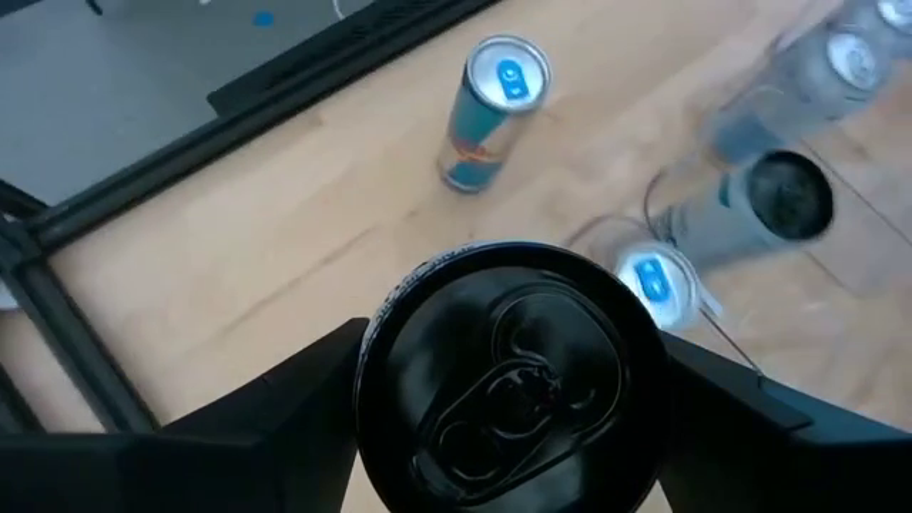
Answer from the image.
Q1. the depth at the black-topped metal can at (502, 385)? Write numbers in words.
A1. Eight centimetres.

